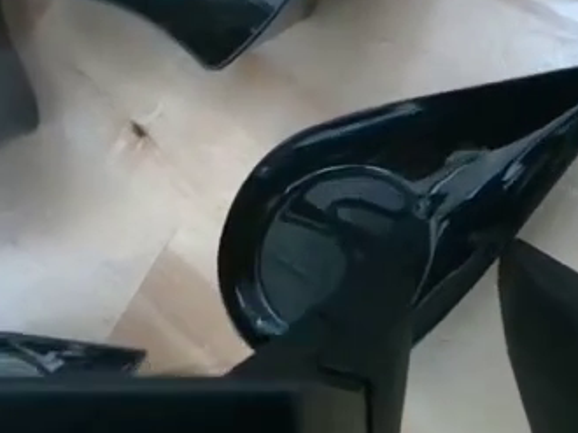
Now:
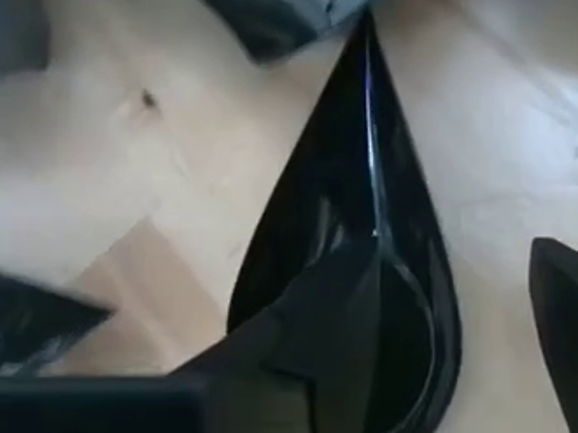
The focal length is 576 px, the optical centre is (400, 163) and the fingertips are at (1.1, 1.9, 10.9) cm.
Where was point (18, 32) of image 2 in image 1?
out of view
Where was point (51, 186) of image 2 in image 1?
[71, 240]
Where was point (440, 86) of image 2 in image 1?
[423, 39]
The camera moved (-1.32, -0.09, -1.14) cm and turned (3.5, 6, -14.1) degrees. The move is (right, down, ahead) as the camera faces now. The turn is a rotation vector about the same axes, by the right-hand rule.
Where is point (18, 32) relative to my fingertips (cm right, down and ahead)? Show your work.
In image 1: out of view, so can't triangulate
Estimated depth ~ 15.0 cm
Right of the camera ~ -10.1 cm
Down from the camera ~ -3.4 cm
Offset = (right, down, depth) - fingertips = (-10.1, -3.4, 15.0) - (1.1, 1.9, 10.9) = (-11.2, -5.3, 4.1) cm
If I closed now, would that point be between the fingertips? no
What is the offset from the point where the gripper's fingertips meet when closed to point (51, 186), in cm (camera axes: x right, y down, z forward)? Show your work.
In image 1: (71, 240)
Lens distortion: small
Without the rotation = (71, 240) rotated by (-3.5, -6, 14.1) degrees = (-31, 186)
Parallax in x = -31 - 51 = -82 px
Pixels from centre = -31 - 400 = -431 px
Depth = (focal length * move right - pixels from centre * move ahead) / parallax = (576 * (-1.32) - (-431) * (-1.14)) / (-82) = (-760.32 - 491.34) / (-82) = -1251.66 / (-82) = 15.3 cm
Right of the camera = (x - centre x) * depth / focal length = (51 - 400) * 15.3 / 576 = -9.3 cm
Down from the camera = (y - centre y) * depth / focal length = (186 - 163) * 15.3 / 576 = 0.6 cm
Offset = (right, down, depth) - fingertips = (-9.3, 0.6, 15.3) - (1.1, 1.9, 10.9) = (-10.4, -1.3, 4.4) cm
If I closed now, would that point be between the fingertips? no
